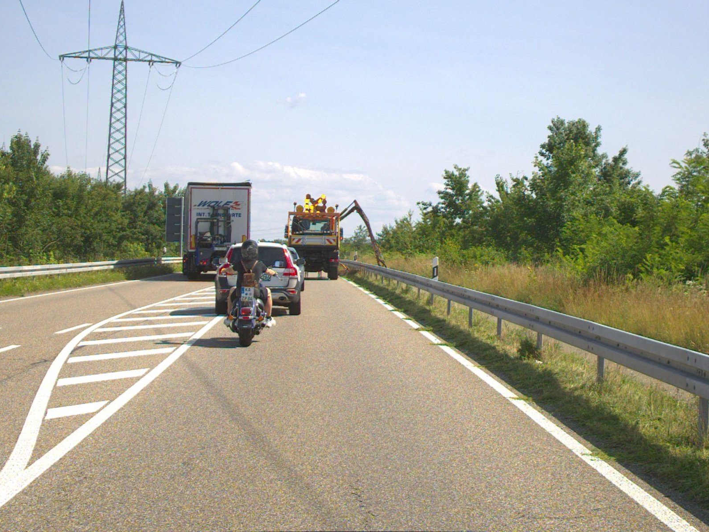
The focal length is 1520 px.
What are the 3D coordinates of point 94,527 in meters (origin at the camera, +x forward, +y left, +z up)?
(8.17, 1.40, -1.40)

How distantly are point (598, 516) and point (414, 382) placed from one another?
815 cm

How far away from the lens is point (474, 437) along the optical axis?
12.2 m

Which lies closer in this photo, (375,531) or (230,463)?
(375,531)

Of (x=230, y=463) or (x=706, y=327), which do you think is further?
(x=706, y=327)

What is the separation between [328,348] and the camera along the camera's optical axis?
21763mm

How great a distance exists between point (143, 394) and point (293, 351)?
6311 millimetres

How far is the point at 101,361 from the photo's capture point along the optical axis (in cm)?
1927

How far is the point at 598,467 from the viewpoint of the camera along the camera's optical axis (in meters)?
10.7

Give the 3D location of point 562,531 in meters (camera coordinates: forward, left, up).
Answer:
(8.21, -1.12, -1.42)

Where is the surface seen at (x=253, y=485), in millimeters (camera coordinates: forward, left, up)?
(9646, 640, -1382)

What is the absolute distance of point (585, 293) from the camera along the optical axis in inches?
1342

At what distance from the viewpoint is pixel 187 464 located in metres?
10.5

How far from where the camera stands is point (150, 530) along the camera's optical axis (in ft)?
26.6

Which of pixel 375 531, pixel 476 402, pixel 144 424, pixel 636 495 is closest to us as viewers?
pixel 375 531

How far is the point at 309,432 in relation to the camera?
12305mm

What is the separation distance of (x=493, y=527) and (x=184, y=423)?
5096 millimetres

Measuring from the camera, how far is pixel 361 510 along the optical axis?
877cm

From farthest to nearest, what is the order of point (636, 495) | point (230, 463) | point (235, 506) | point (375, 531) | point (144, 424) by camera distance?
1. point (144, 424)
2. point (230, 463)
3. point (636, 495)
4. point (235, 506)
5. point (375, 531)

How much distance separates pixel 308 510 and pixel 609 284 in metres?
27.4

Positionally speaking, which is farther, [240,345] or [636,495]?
[240,345]

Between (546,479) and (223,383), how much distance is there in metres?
7.03

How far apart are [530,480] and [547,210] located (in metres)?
57.2
